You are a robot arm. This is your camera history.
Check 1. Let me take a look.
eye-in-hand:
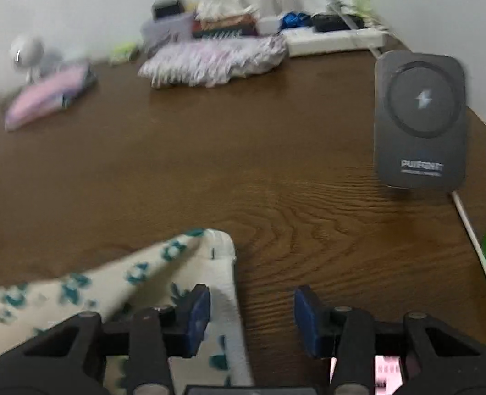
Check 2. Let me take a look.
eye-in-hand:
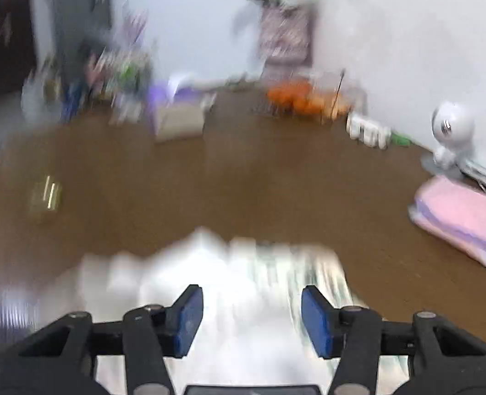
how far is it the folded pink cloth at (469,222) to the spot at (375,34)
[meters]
0.511
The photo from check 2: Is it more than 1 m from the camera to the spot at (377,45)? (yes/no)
no
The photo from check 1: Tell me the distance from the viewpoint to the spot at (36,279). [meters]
0.214
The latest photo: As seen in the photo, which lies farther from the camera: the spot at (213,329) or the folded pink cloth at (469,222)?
folded pink cloth at (469,222)
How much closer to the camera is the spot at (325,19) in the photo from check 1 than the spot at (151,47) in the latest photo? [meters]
1.586
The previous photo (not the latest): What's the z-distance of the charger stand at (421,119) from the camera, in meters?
0.171
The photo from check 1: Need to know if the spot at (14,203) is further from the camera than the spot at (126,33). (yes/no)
no
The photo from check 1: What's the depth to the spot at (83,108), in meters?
0.435
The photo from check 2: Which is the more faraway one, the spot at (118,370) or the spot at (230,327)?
spot at (230,327)
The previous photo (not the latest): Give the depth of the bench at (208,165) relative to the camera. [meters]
0.269
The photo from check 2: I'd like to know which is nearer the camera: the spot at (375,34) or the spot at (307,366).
spot at (307,366)
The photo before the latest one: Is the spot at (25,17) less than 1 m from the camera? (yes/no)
yes
